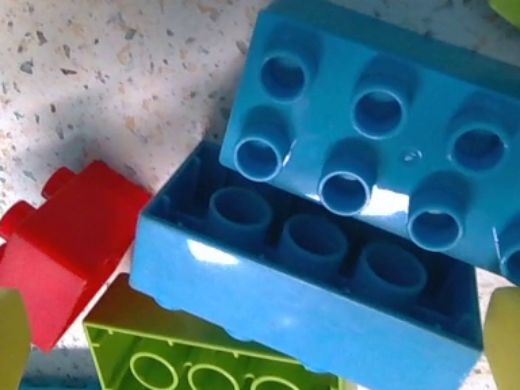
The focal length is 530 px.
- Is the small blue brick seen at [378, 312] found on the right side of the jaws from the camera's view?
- yep
